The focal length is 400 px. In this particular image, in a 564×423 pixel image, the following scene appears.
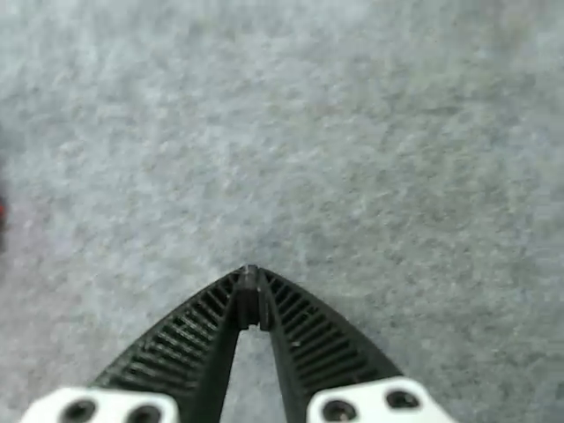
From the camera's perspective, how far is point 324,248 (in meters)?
0.133

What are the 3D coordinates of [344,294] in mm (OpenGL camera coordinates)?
(23, -29, -133)

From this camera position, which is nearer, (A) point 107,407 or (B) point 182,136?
(A) point 107,407

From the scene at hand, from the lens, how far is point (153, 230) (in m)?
0.135

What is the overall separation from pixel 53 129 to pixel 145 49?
0.042m

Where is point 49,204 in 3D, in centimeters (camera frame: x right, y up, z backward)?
(-7.5, 0.2, -13.6)

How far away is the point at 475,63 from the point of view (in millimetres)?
134

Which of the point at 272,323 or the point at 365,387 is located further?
the point at 272,323

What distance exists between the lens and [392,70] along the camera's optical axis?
13.5 centimetres

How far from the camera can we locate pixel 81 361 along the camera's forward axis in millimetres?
134

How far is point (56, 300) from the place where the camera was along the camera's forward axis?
0.135m

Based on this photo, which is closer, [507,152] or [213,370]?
[213,370]

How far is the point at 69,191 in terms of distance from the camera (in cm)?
13.6

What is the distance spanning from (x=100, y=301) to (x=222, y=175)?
5.8 centimetres

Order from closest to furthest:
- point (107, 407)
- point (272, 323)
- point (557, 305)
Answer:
point (107, 407) → point (272, 323) → point (557, 305)

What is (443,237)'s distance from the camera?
132 mm

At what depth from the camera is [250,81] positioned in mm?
136

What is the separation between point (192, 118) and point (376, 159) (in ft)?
0.208

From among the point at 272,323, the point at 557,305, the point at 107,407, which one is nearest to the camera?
the point at 107,407

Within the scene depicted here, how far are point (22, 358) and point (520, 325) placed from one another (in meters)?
0.165

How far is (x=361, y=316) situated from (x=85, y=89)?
0.120 meters

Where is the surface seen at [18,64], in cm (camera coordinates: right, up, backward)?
(-8.8, 5.0, -13.8)

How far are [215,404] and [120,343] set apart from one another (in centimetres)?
5.7
